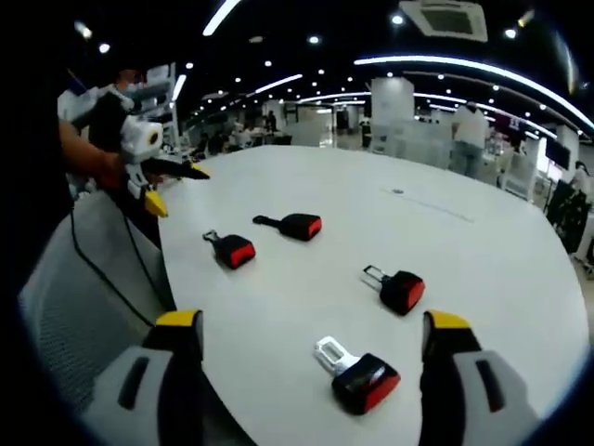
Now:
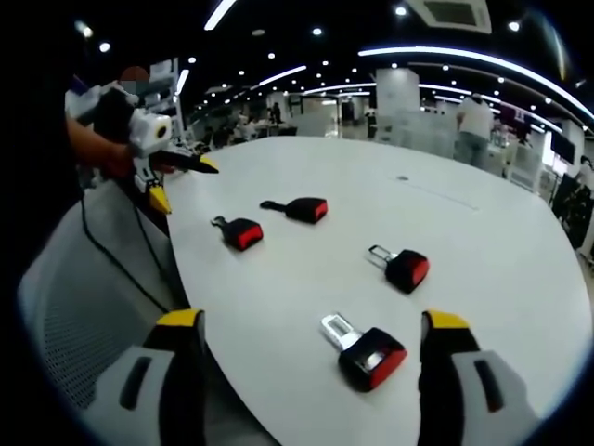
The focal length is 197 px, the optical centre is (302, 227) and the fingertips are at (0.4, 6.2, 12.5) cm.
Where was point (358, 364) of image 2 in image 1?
[351, 389]
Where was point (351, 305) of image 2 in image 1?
[345, 328]
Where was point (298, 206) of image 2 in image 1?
[291, 223]
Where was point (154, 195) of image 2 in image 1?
[150, 199]
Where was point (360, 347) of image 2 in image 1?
[354, 373]
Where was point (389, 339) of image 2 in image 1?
[383, 365]
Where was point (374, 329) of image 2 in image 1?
[368, 355]
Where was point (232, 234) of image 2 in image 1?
[224, 251]
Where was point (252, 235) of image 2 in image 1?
[245, 253]
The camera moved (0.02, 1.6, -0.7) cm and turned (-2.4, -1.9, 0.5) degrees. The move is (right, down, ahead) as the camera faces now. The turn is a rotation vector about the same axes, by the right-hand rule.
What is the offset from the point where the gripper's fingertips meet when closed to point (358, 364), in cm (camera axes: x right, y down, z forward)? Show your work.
Match in image 1: (351, 389)
Lens distortion: too large to triangulate
Depth by eye ≈ 12.4 cm
Right of the camera ≈ 4.4 cm
Down from the camera ≈ 10.8 cm
Offset = (right, down, depth) - fingertips = (4.4, 10.8, 12.4) - (0.4, 6.2, 12.5) = (4.0, 4.6, -0.1) cm
Between the fingers? no
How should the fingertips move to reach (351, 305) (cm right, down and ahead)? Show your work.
Match in image 1: (345, 328)
Lens distortion: too large to triangulate
Depth by eye ≈ 20.6 cm
Right of the camera ≈ 5.5 cm
Down from the camera ≈ 8.7 cm
Offset = (right, down, depth) - fingertips = (5.5, 8.7, 20.6) - (0.4, 6.2, 12.5) = (5.1, 2.5, 8.1) cm
Between the fingers? no
